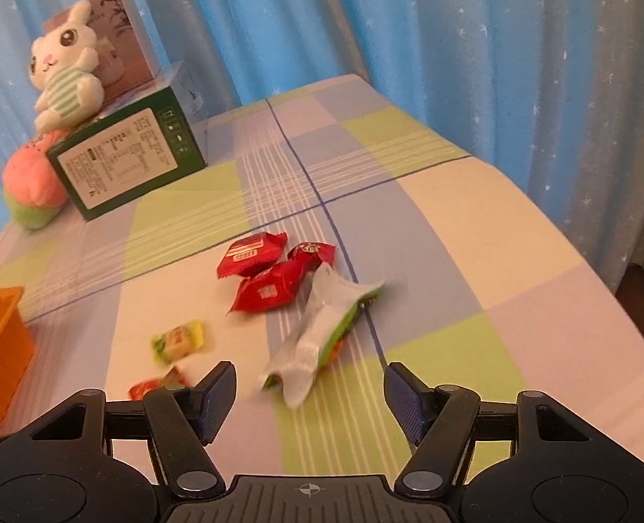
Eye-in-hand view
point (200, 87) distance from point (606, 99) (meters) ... 0.91
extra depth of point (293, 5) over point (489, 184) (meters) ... 0.30
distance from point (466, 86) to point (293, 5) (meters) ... 0.38
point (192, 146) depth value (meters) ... 0.48
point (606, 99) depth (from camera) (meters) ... 0.67
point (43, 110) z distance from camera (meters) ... 0.41
